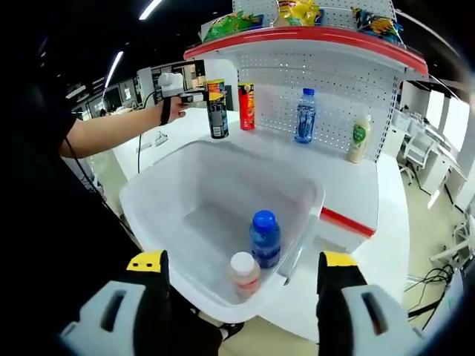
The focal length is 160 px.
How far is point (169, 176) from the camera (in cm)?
43.4
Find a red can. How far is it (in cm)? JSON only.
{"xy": [246, 106], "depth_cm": 60.3}
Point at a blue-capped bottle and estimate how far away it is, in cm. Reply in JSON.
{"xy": [264, 239], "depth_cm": 26.9}
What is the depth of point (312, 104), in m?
0.460
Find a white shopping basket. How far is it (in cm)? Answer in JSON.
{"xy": [151, 194], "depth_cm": 39.4}
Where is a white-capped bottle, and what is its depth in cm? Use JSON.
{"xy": [243, 272], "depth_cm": 22.1}
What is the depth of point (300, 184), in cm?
31.9
